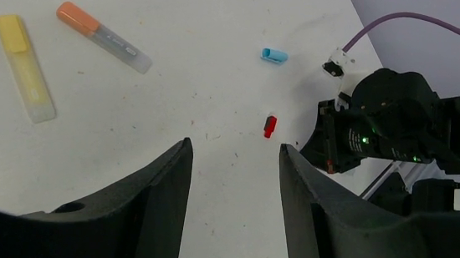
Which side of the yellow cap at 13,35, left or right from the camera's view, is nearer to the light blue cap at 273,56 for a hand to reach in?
Right
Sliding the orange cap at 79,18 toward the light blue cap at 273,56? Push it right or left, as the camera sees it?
Right
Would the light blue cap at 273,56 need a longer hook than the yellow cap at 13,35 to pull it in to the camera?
Yes
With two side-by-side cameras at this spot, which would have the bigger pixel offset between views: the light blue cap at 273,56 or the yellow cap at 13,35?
The yellow cap
